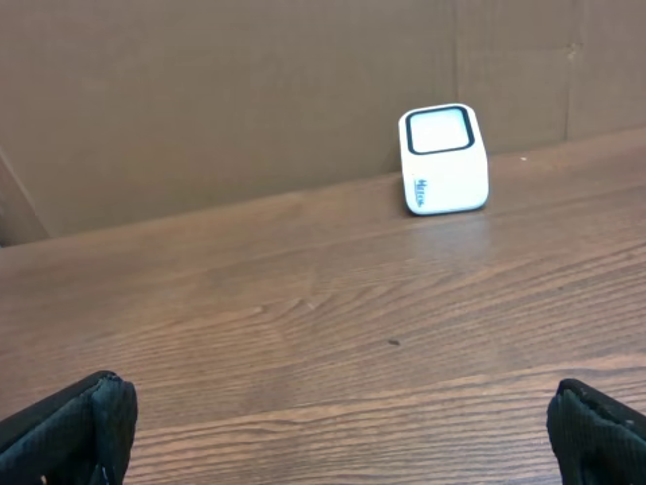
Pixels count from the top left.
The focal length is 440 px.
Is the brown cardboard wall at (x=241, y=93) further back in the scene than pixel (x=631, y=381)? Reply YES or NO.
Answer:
YES
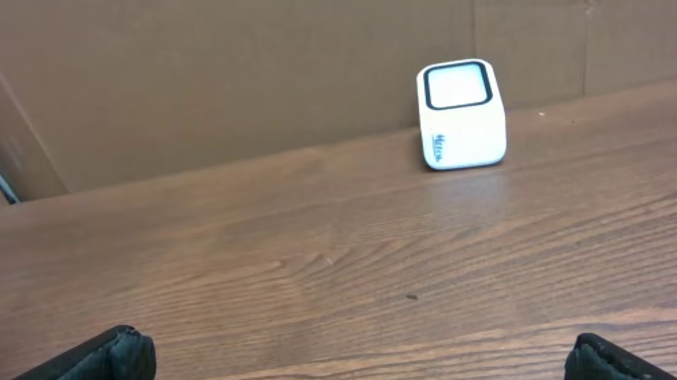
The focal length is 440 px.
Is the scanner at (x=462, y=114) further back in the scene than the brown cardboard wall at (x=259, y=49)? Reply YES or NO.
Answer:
NO
